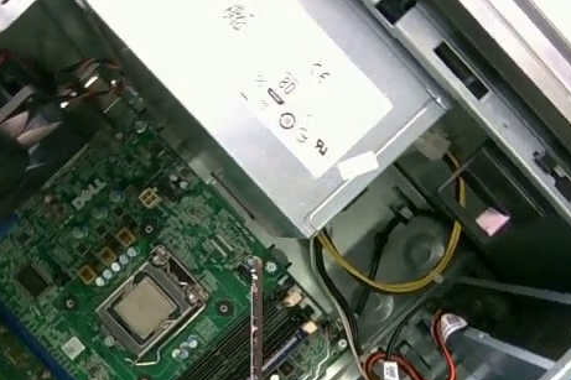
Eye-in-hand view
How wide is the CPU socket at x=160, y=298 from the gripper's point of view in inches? 2.6 inches.
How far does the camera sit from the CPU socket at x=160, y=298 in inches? 13.1 inches.
